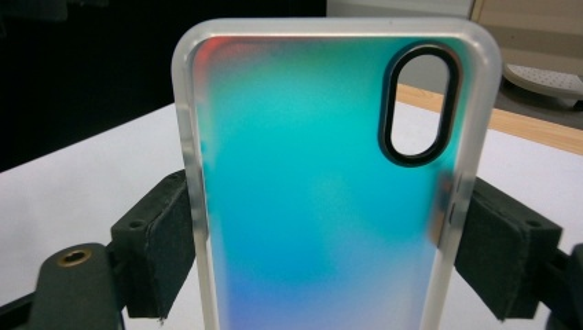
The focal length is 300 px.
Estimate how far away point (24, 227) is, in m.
0.29
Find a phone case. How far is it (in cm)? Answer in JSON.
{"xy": [321, 206], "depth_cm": 7.7}
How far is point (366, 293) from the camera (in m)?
0.09
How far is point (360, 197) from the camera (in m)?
0.08
